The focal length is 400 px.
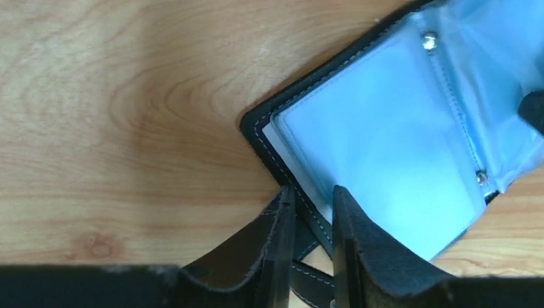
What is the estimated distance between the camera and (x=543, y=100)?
0.462 feet

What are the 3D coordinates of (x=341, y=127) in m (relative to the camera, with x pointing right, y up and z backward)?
(0.025, 0.010, -0.142)

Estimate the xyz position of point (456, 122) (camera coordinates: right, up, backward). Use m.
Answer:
(0.074, 0.013, -0.152)

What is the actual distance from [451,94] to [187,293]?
0.142 metres

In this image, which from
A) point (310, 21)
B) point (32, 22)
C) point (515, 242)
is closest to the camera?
point (32, 22)

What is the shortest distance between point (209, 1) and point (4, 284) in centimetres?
10.6

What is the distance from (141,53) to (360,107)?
75mm

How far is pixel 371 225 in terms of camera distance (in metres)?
0.101

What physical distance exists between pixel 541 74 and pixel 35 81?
18.1 cm

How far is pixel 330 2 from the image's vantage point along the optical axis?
0.134 meters

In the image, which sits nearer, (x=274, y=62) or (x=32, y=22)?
(x=32, y=22)

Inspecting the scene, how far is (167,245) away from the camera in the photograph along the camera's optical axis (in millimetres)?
145

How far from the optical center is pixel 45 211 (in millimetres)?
131

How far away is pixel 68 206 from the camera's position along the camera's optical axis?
0.433ft

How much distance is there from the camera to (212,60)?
0.130 metres

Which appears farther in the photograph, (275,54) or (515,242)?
(515,242)

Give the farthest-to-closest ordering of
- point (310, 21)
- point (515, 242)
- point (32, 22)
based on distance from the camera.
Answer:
1. point (515, 242)
2. point (310, 21)
3. point (32, 22)

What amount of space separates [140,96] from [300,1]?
6.0cm

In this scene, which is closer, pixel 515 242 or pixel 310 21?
pixel 310 21

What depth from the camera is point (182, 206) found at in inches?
5.60

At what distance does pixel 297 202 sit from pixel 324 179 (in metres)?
0.014

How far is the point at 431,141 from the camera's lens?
152 millimetres

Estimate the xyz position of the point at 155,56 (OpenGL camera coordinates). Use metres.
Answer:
(-0.035, 0.030, -0.125)
